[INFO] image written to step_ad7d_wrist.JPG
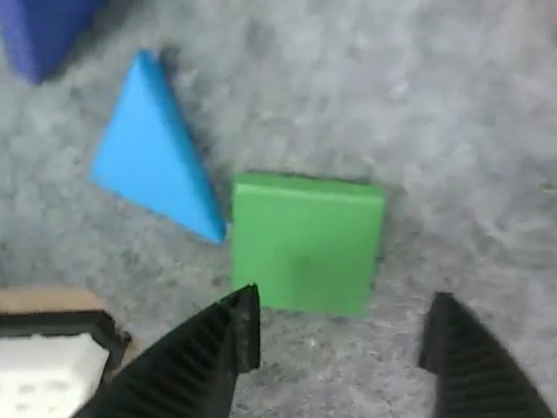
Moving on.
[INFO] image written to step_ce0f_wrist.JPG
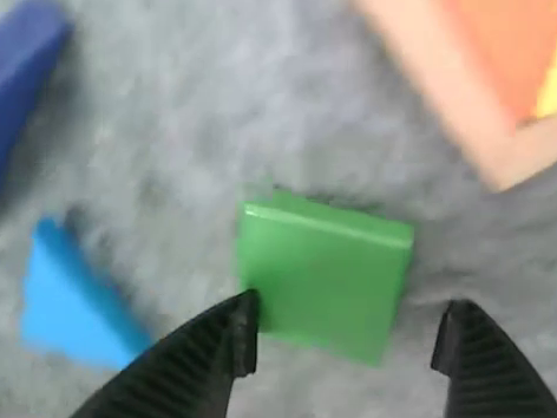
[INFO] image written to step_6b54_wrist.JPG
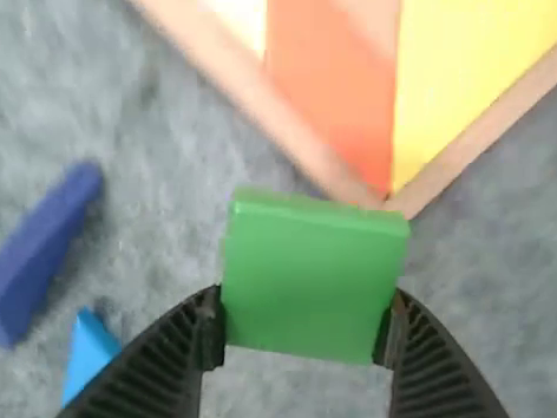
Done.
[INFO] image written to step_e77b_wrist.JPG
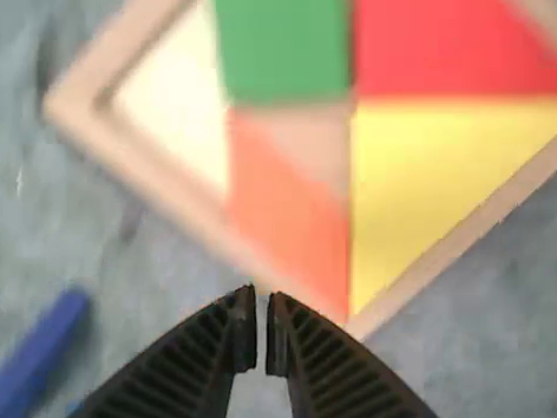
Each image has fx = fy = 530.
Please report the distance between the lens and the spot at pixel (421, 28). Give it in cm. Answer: 14.6
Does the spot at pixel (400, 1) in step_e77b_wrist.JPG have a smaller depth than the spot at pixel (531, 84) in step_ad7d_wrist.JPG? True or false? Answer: False
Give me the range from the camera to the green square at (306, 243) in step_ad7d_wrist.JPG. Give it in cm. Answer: 13.1
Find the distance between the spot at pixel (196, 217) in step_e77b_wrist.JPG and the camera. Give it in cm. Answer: 16.1
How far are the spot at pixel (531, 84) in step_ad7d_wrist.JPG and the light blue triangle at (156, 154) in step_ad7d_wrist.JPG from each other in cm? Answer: 8.4
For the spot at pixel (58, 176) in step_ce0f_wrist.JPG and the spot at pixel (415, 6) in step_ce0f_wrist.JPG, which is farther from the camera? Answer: spot at pixel (58, 176) in step_ce0f_wrist.JPG
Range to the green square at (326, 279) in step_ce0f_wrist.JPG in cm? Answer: 11.2
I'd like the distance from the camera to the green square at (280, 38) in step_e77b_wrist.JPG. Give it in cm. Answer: 14.4
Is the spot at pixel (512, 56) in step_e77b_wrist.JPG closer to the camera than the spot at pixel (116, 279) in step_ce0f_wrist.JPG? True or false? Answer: False
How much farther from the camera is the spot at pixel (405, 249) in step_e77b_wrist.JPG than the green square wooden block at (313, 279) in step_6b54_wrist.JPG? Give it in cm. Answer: 5.0
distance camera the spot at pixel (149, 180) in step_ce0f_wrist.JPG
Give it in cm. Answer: 11.3
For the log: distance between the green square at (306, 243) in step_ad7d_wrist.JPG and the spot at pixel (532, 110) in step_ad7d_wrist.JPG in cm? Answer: 5.9
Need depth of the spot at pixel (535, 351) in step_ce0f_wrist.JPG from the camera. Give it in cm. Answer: 12.8
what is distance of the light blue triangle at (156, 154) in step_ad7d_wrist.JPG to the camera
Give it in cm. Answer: 12.1
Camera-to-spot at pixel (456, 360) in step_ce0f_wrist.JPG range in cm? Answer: 10.1
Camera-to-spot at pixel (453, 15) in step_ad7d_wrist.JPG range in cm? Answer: 11.0
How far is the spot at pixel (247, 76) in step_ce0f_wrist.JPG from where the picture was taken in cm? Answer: 9.9
